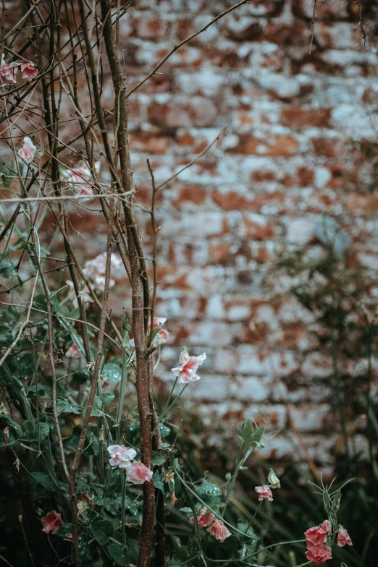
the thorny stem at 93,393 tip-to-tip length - 0.512 m.
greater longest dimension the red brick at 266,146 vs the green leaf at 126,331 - The red brick.
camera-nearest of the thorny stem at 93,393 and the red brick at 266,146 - The thorny stem.
